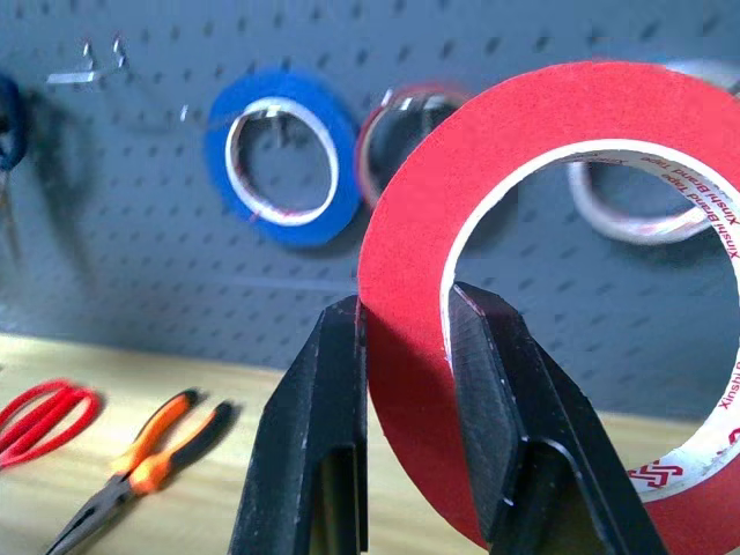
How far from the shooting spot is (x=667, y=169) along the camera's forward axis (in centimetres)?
10.4

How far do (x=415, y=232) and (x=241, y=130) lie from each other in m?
0.238

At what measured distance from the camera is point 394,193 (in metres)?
0.101

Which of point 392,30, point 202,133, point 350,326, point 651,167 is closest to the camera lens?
point 350,326

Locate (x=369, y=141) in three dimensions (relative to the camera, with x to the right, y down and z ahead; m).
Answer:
(0.003, -0.079, 0.269)

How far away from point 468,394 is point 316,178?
24.7 cm

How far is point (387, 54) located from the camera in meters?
0.256

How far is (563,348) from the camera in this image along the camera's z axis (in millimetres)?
326

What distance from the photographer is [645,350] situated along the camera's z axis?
0.310m

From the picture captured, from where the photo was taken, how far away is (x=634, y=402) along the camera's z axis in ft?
1.087

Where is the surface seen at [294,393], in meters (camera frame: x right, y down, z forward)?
(-0.011, 0.018, 0.071)

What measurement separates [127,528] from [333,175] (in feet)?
0.883

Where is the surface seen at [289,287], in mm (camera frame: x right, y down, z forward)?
(-59, 9, 363)

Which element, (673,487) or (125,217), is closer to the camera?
(673,487)

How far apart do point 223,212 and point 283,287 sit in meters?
0.074

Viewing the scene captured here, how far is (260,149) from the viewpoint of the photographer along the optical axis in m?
0.307

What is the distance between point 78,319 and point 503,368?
0.516 m

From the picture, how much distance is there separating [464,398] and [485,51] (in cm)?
22.0

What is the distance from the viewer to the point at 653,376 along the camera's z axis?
1.044 feet

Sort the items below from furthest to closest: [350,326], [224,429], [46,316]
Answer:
1. [46,316]
2. [224,429]
3. [350,326]

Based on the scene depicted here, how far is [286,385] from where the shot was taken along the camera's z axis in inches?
2.87

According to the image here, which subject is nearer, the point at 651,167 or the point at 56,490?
the point at 651,167

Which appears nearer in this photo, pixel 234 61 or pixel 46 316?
pixel 234 61
